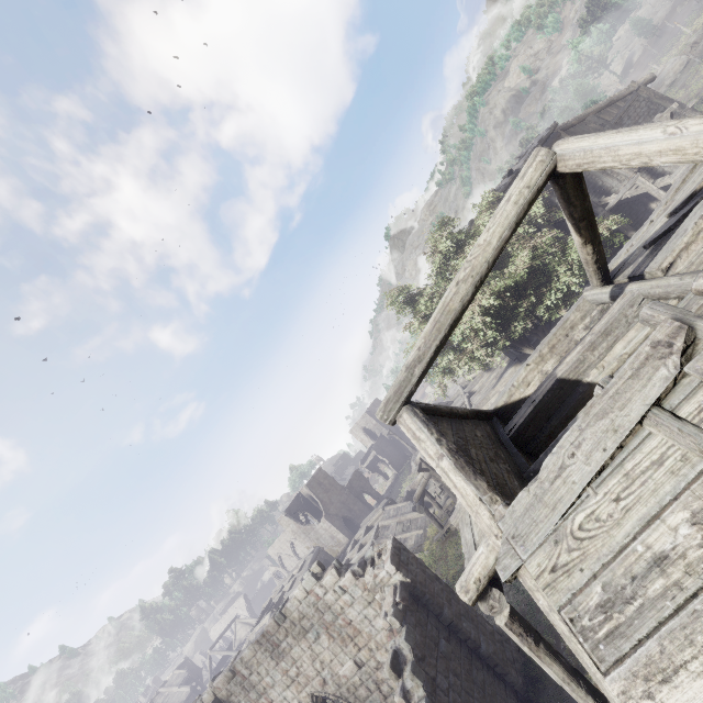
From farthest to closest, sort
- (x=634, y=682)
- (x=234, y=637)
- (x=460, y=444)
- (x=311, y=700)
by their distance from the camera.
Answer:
(x=234, y=637) → (x=311, y=700) → (x=460, y=444) → (x=634, y=682)

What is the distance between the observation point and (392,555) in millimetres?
11555

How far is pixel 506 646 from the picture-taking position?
11.5 m

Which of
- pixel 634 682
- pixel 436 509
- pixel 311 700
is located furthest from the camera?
pixel 436 509

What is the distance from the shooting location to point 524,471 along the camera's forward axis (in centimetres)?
651

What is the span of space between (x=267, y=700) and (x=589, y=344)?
1671cm

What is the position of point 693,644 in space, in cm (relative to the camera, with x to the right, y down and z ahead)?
(231, 197, 237)

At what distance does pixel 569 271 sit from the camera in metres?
15.1

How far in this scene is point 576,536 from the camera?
3.20 metres

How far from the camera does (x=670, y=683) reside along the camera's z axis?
7.79 feet

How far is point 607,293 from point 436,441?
20.3 feet

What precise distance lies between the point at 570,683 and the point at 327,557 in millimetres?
32427

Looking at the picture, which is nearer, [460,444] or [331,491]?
[460,444]

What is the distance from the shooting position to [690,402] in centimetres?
298

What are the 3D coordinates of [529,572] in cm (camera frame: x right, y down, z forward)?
(174, 216, 344)

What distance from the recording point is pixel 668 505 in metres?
2.78

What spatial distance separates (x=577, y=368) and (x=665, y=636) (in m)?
5.85

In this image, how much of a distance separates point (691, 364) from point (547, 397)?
4927 mm

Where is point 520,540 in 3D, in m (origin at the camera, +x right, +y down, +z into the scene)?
(1.72, 1.93, 3.58)

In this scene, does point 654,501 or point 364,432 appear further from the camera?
point 364,432

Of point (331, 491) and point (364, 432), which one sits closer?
point (331, 491)

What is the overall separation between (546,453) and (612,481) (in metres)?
3.28

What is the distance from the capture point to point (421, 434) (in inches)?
223
